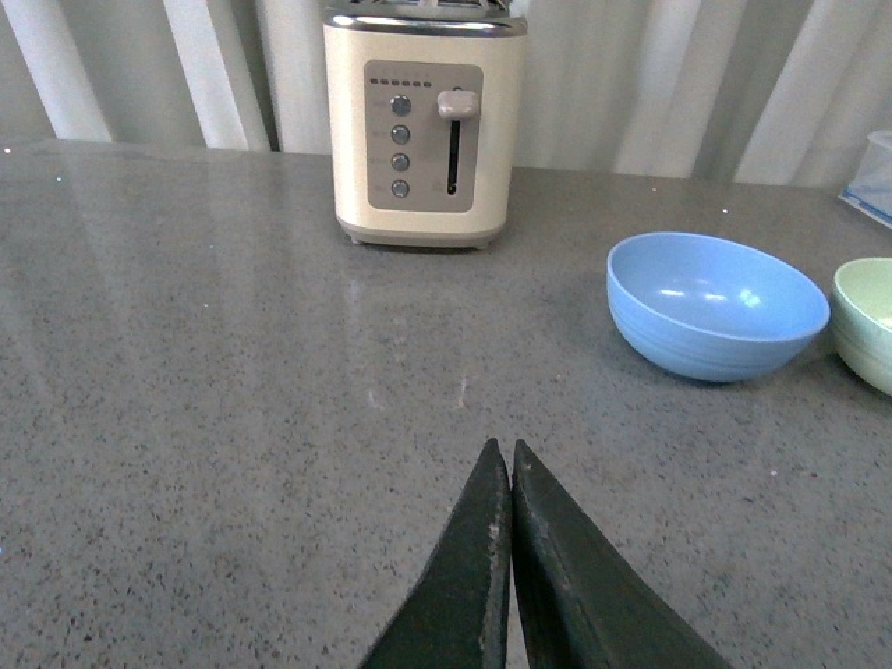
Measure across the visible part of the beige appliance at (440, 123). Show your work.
True span ≈ 14.2 cm
Endpoints: (331, 123), (516, 123)
Span in pixels = 516 - 331 = 185 px
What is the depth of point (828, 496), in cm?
28.5
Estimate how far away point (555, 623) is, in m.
0.070
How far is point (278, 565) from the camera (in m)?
0.239
